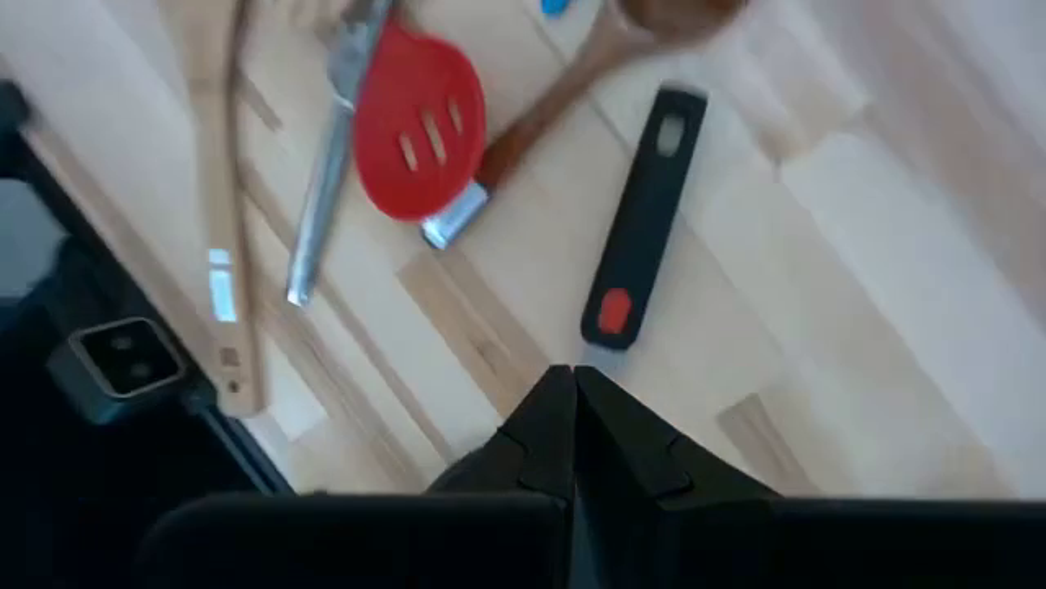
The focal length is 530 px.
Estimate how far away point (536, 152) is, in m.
0.251
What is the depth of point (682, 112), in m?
0.224
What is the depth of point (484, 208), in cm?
26.2
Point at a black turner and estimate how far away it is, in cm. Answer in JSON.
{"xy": [641, 216], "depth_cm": 22.8}
